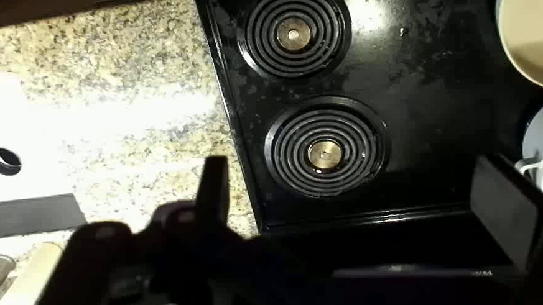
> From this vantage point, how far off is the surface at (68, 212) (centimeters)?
about 113.5 centimeters
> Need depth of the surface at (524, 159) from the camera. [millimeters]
about 755 millimeters
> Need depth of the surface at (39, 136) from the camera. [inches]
about 41.2 inches
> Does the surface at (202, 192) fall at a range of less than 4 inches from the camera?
nope
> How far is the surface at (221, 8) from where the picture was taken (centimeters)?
about 71.4 centimeters
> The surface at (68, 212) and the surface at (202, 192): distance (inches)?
about 44.2 inches
